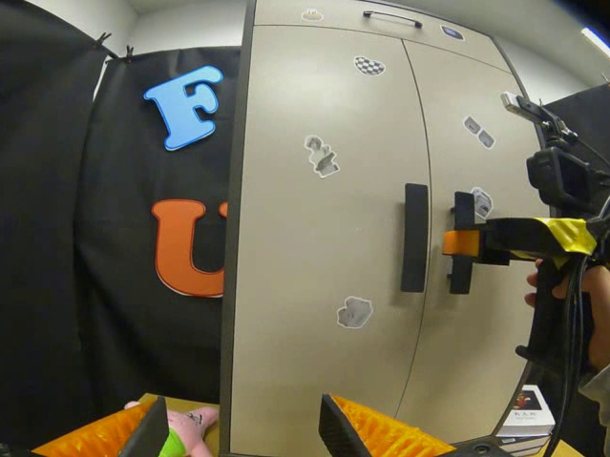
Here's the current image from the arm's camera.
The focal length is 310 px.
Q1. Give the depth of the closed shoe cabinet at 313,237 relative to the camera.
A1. approx. 383 mm

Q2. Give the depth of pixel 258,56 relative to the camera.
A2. approx. 405 mm

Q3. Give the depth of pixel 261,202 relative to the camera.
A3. approx. 382 mm

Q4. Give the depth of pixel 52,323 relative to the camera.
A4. approx. 587 mm

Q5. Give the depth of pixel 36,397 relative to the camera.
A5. approx. 447 mm

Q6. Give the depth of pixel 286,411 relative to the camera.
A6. approx. 355 mm

